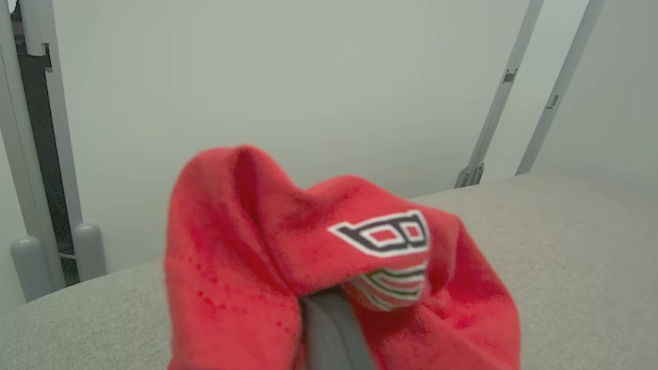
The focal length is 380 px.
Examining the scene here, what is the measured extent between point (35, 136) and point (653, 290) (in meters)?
0.741

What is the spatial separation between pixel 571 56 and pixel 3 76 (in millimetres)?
1138

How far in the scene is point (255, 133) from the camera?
0.656 meters

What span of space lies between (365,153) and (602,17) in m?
0.618

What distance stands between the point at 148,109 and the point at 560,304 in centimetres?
55.0

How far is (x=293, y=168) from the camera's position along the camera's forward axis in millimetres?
743

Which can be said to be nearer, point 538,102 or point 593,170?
point 593,170

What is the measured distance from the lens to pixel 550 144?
1031mm

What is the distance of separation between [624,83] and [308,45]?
2.376 feet

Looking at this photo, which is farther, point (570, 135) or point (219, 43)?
point (570, 135)

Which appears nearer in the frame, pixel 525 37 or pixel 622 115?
pixel 622 115

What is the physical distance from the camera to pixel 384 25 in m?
0.727

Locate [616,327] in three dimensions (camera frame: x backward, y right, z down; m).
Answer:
(-0.327, 0.246, 0.123)

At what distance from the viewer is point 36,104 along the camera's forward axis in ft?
1.427

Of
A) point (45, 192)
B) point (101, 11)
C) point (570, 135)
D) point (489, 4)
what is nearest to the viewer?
point (101, 11)

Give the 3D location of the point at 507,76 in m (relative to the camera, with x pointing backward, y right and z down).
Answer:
(-1.066, 0.474, -0.290)

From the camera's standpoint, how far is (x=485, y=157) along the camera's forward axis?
1196mm

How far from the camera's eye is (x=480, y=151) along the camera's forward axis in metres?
1.170

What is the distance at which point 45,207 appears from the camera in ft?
1.603

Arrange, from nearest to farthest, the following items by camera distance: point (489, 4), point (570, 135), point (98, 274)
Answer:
point (98, 274) < point (489, 4) < point (570, 135)

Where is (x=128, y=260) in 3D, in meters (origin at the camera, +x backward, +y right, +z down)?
(-0.610, -0.354, 0.132)

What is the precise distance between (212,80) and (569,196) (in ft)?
1.943

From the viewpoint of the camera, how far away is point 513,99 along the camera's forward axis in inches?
43.27
